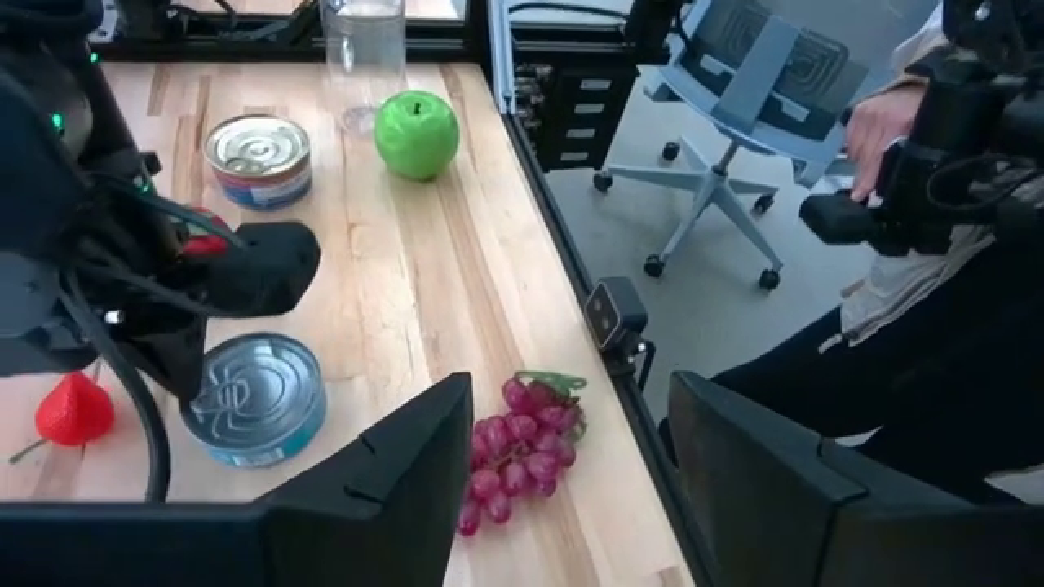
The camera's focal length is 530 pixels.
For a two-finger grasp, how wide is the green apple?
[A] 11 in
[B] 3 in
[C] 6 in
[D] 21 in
B
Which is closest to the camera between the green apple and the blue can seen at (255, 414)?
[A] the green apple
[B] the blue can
B
